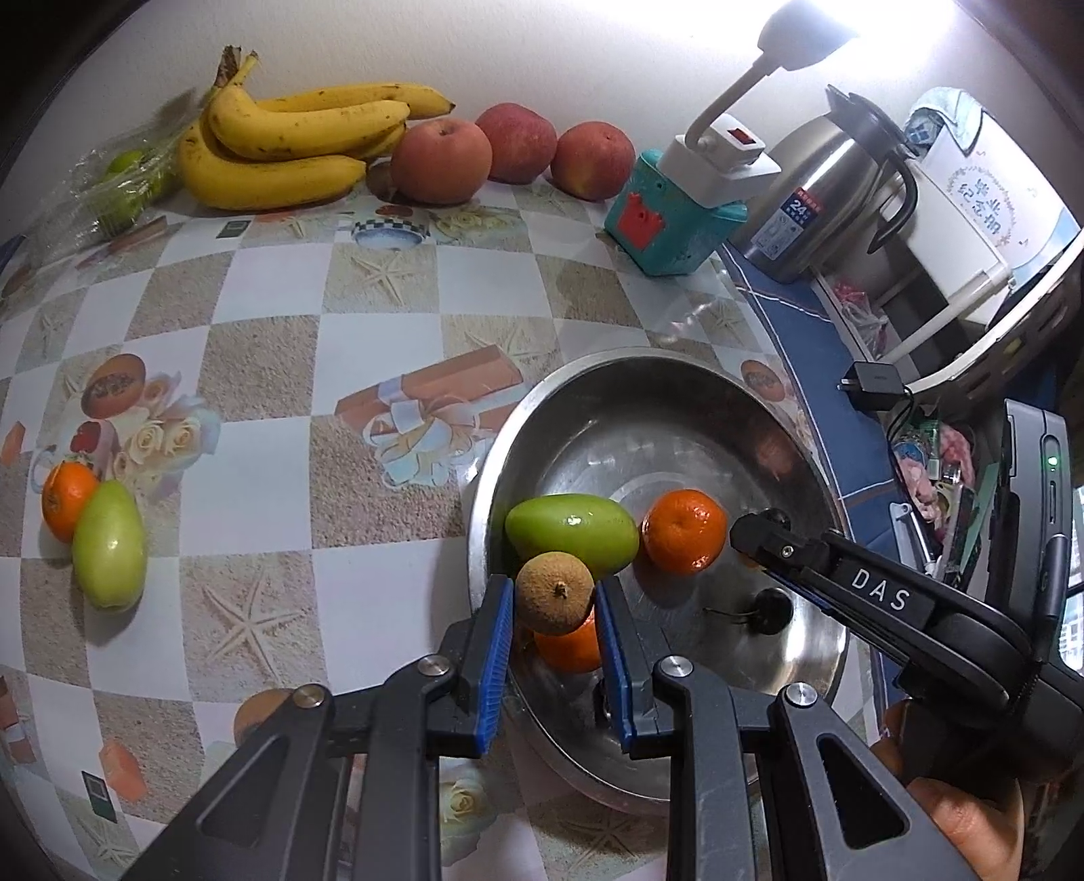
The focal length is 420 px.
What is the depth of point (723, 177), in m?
0.195
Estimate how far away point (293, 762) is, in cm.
4.5
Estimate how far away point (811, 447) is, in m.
0.297
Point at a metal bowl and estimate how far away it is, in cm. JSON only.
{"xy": [630, 426], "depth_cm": 22.7}
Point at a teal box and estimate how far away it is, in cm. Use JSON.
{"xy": [664, 230], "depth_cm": 26.2}
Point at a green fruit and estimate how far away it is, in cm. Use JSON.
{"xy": [596, 530], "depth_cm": 16.1}
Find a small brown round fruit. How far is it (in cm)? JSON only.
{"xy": [555, 585], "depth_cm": 11.8}
